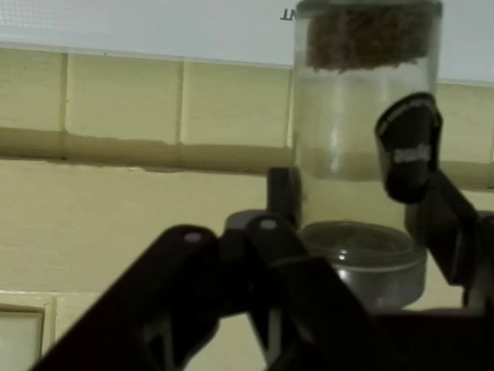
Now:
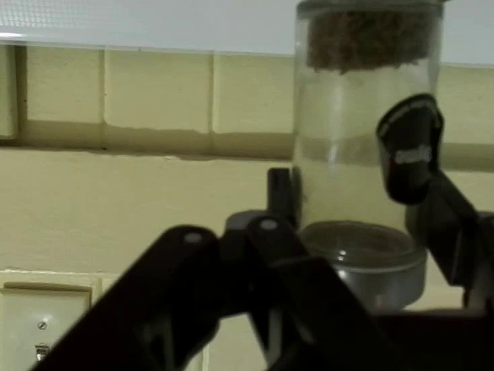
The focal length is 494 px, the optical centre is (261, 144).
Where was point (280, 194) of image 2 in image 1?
on the gripper
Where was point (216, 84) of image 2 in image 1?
[186, 93]
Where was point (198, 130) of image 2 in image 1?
[166, 141]
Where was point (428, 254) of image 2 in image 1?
on the gripper
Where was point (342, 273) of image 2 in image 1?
moved
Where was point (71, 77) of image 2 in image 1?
[30, 81]
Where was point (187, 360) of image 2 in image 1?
on the gripper
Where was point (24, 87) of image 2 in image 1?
out of view
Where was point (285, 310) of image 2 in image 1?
on the gripper
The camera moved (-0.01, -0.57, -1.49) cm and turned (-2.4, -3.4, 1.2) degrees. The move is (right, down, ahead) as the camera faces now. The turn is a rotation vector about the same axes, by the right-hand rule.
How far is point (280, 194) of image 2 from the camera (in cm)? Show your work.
In image 1: it moves with the camera, so can't triangulate
Depth by eye ≈ 14.3 cm
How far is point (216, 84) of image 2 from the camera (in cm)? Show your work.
In image 1: (186, 93)
Lens distortion: small
Corrected for the turn = (186, 93) rotated by (2.4, 3.4, -1.2) degrees = (214, 74)
Shift in y = 74 - 84 = -10 px
Pixels from centre = 74 - 144 = -70 px
Depth = (focal length · move down - pixels from centre · move ahead) / shift = (494 · (-0.57) - (-70) · (-1.49)) / (-10) = (-281.58 - 104.3) / (-10) = -385.88 / (-10) = 38.6 cm
